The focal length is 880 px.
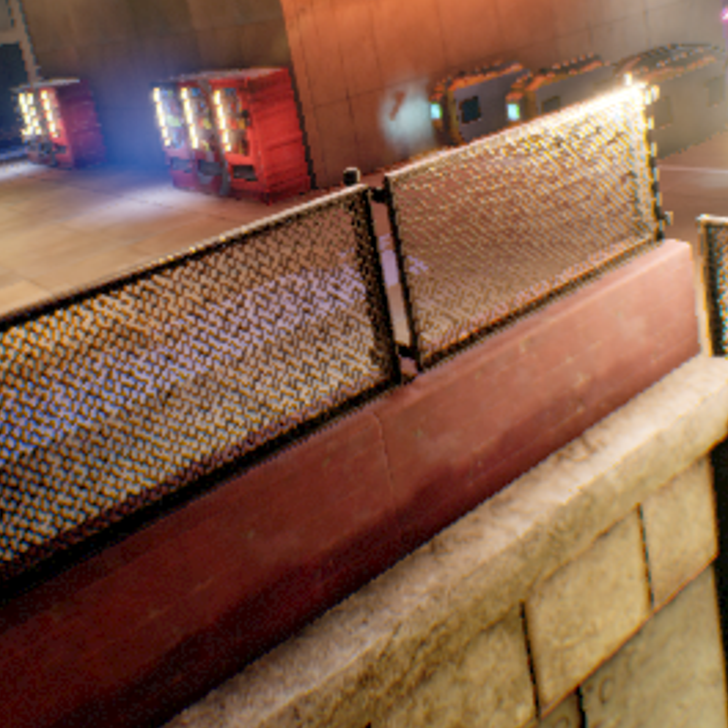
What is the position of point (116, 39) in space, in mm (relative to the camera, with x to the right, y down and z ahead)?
(-5321, -6955, 17672)

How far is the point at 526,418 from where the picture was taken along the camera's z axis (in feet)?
18.9

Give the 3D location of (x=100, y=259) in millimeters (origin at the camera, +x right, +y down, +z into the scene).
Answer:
(-3797, -1548, 12452)

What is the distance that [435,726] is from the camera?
549 centimetres

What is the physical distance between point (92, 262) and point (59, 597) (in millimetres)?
9070

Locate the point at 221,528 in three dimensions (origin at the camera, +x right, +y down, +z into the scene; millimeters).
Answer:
(-698, 747, 4489)

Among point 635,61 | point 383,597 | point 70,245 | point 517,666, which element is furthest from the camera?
point 635,61

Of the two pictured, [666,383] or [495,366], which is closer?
[495,366]

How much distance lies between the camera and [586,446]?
19.7 feet

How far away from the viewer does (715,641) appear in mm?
7454

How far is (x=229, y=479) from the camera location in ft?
14.7

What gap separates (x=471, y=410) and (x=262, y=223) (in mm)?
1883

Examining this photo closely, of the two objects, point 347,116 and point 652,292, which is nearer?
point 652,292

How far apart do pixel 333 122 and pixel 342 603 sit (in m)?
10.2

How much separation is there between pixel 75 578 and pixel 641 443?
11.7ft

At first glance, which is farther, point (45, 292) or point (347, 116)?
point (347, 116)

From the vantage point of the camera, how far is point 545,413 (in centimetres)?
587

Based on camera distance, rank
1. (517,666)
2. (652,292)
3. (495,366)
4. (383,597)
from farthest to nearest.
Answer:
(652,292) > (517,666) > (495,366) > (383,597)

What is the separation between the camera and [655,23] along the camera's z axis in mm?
18415

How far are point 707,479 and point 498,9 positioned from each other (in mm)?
11330

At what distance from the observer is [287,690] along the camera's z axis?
4.59 meters

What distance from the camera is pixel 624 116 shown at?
20.2 ft

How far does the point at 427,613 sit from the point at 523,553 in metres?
0.74
